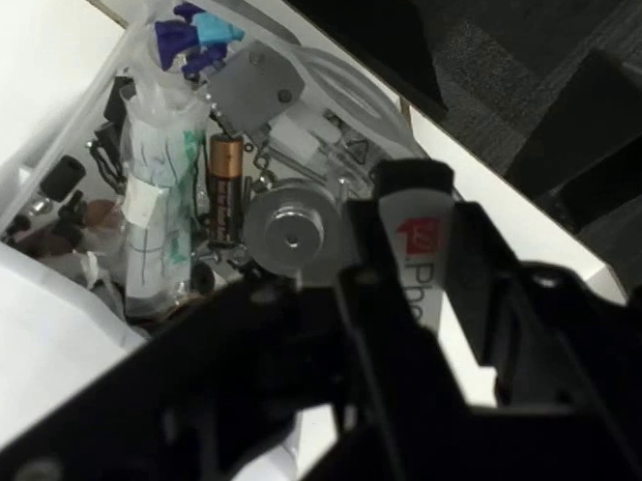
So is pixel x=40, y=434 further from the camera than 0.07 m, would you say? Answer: yes
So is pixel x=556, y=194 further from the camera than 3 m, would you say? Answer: no
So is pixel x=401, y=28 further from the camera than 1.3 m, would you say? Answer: no
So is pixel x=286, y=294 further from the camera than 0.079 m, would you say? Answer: yes
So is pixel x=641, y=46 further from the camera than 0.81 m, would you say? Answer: yes
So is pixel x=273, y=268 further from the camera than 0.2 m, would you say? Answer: yes
